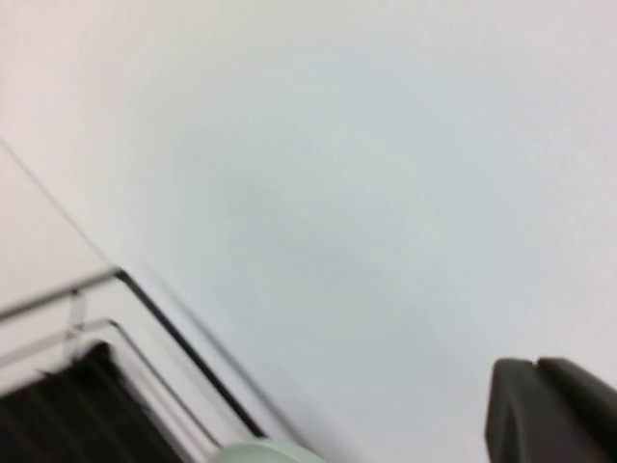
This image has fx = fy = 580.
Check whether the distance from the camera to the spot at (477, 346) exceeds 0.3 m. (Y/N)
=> Y.
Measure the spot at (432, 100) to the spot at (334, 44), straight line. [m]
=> 0.073 m.
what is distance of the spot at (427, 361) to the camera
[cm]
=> 41.7 cm.
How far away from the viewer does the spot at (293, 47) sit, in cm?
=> 38.0 cm.
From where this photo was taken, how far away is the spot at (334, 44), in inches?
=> 14.2 in.
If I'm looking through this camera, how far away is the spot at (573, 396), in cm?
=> 9.8 cm.
